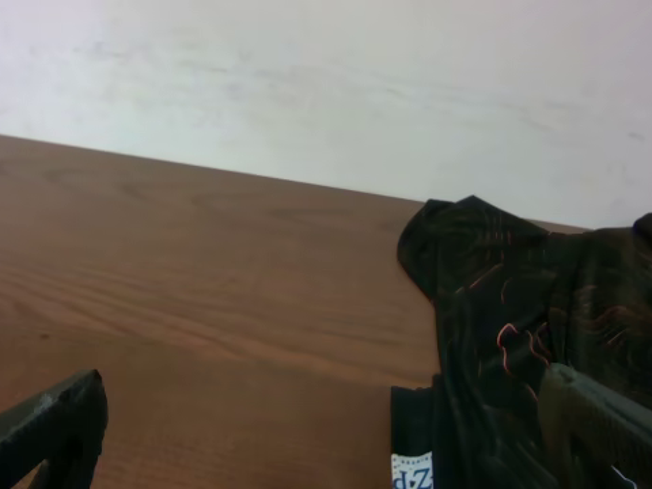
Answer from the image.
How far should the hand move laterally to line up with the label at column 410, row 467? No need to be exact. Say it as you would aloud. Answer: two inches to the right
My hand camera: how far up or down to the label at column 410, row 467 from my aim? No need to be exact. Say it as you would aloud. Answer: seven inches down
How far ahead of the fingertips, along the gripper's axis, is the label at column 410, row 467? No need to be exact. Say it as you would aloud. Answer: five inches
